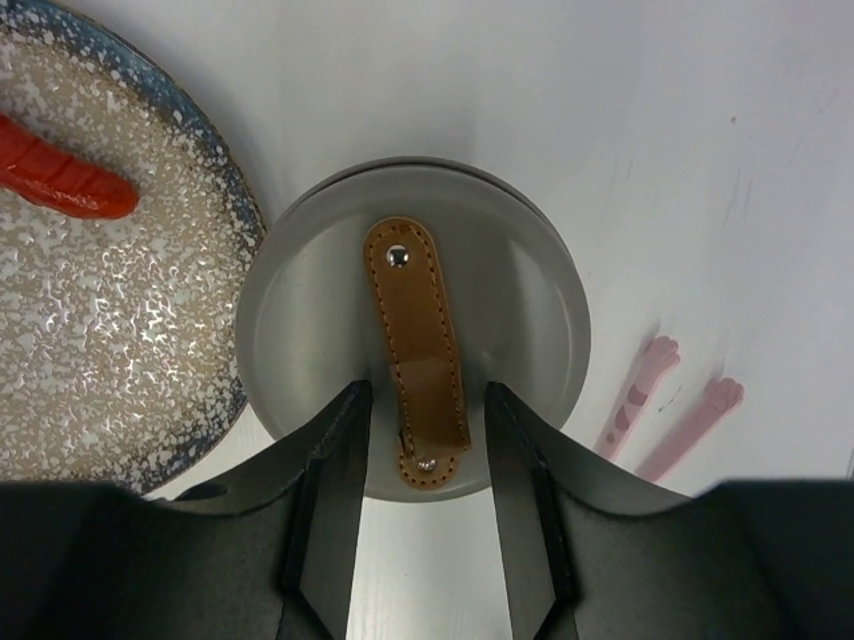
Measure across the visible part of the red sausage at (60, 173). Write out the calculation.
Physical size ~ 2.7 cm
Edges: (44, 204), (70, 155)
Size in pixels = sqrt((70 - 44)**2 + (204 - 155)**2) = 55 px
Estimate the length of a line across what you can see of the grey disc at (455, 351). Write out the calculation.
Physical size ~ 10.6 cm
Edges: (268, 234), (564, 419)
Size in pixels = sqrt((564 - 268)**2 + (419 - 234)**2) = 349 px
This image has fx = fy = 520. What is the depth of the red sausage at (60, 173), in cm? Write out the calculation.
Depth = focal length * physical size / size in pixels = 520 * 2.7 / 55 = 25.5 cm
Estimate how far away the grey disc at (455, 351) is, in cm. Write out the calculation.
Depth = focal length * physical size / size in pixels = 520 * 10.6 / 349 = 15.8 cm
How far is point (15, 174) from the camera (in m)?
0.238
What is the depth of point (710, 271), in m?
0.349
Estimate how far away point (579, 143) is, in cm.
31.2
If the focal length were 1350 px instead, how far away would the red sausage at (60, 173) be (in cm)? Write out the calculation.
Depth = focal length * physical size / size in pixels = 1350 * 2.7 / 55 = 66.3 cm
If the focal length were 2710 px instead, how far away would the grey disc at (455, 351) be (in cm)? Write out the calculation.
Depth = focal length * physical size / size in pixels = 2710 * 10.6 / 349 = 82.3 cm
